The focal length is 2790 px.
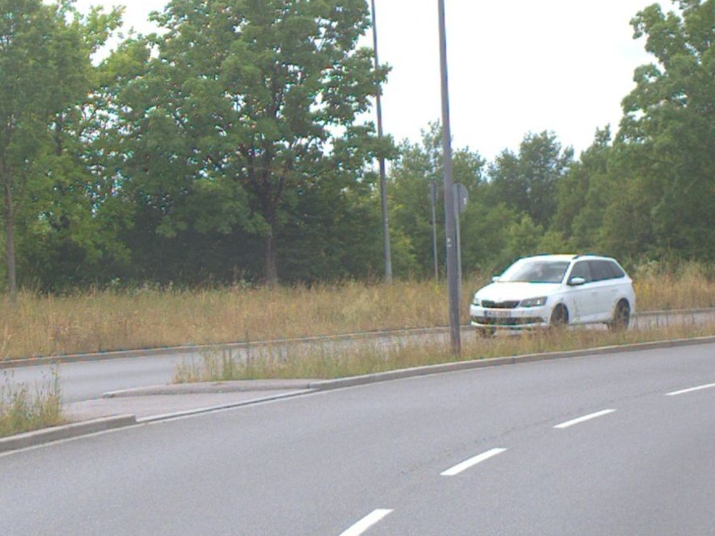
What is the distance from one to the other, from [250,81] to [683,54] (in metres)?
15.2

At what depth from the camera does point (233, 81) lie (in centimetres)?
6724

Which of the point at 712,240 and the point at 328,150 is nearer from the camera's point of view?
the point at 328,150

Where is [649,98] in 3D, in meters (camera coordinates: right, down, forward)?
(8.02, -4.63, 77.74)

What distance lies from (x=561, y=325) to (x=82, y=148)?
2851 centimetres

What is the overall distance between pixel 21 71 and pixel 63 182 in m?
8.79

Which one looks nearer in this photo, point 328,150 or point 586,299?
point 586,299

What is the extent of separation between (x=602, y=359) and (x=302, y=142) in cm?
2970

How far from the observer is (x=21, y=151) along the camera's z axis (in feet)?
203

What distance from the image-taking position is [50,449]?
909 inches

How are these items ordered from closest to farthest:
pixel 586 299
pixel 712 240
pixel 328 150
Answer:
pixel 586 299 < pixel 328 150 < pixel 712 240

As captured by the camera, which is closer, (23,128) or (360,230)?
(23,128)

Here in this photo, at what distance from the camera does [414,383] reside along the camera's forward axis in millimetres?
33701

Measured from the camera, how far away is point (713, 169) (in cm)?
7447

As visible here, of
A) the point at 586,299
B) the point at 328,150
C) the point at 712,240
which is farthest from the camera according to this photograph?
the point at 712,240

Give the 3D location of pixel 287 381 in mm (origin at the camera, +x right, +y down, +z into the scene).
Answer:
(-825, 1330, 32863)

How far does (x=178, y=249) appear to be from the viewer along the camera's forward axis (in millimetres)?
71238

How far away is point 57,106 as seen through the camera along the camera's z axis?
59.9 meters

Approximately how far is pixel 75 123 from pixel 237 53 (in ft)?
31.5

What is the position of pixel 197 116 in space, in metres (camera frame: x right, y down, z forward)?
(-3.85, -3.65, 67.45)

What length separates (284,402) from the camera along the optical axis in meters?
30.1

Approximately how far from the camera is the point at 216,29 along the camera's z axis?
6848cm

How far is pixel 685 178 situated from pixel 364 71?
10.9 m
